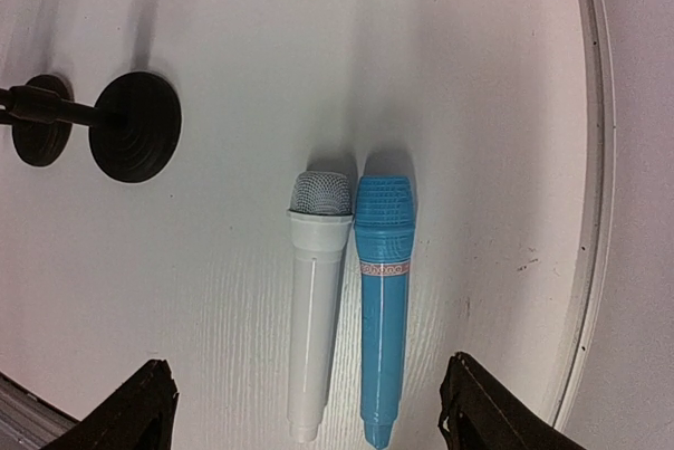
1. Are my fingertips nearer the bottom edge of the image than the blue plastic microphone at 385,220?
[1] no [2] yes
2
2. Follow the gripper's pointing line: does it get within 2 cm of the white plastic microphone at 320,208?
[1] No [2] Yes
1
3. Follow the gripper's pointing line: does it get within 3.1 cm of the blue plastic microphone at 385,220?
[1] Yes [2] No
2
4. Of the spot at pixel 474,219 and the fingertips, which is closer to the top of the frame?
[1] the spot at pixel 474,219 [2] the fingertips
1
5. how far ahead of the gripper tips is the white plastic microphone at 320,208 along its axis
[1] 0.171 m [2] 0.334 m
1
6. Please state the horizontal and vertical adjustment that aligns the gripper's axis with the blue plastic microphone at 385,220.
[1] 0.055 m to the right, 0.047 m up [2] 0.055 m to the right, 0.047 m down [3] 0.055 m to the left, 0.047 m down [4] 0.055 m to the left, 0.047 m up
2
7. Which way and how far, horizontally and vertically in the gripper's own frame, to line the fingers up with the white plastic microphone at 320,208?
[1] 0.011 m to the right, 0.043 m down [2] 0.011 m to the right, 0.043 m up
1
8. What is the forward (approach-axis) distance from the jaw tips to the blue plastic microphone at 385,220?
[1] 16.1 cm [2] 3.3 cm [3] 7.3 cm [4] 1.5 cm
1
